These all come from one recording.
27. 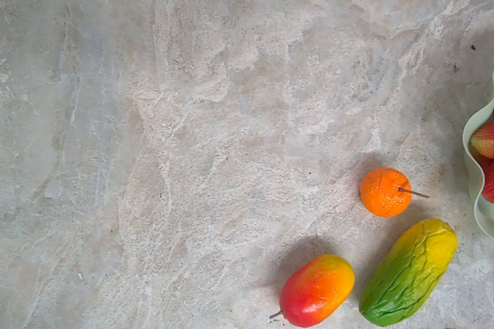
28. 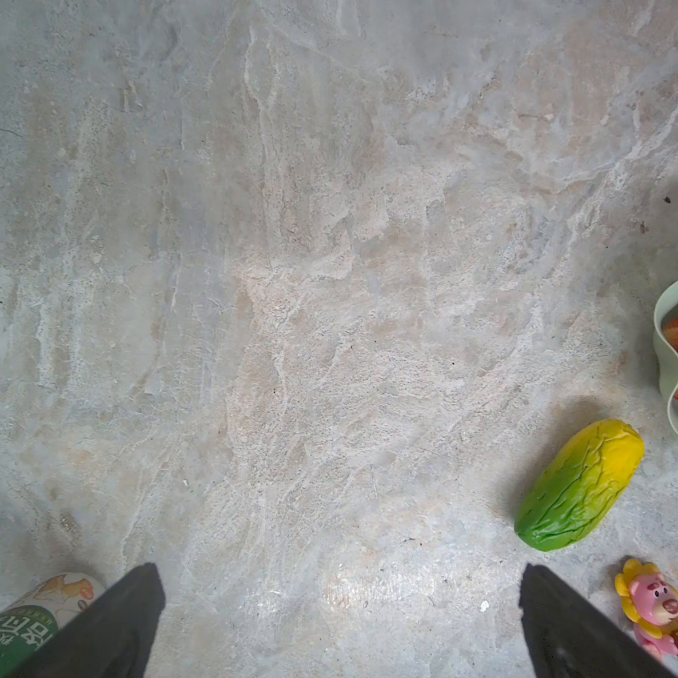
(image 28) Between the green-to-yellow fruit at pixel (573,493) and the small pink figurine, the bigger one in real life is the green-to-yellow fruit.
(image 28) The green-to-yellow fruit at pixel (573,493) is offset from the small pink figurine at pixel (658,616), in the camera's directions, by 3 inches left, 4 inches up and 1 inch back.
